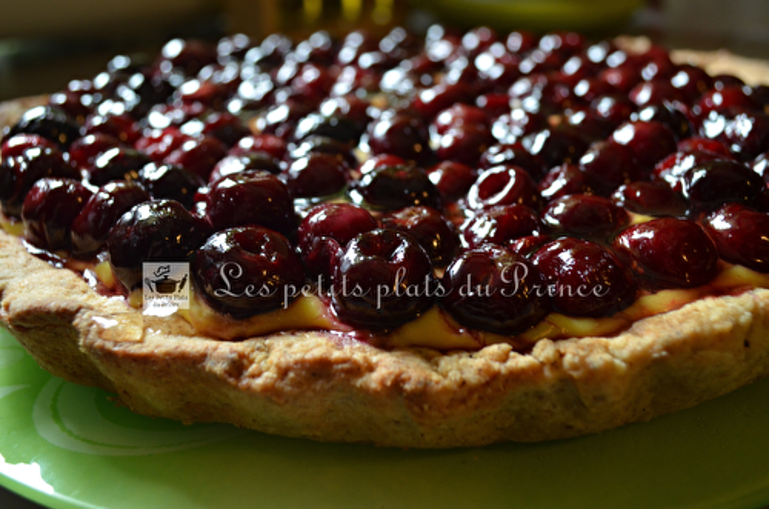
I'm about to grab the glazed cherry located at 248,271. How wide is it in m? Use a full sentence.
From the image, the width of the glazed cherry located at 248,271 is estimated at 0.021 m.
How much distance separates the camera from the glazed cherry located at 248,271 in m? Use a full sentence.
Along the camera's viewing axis, the glazed cherry located at 248,271 is 0.202 m out.
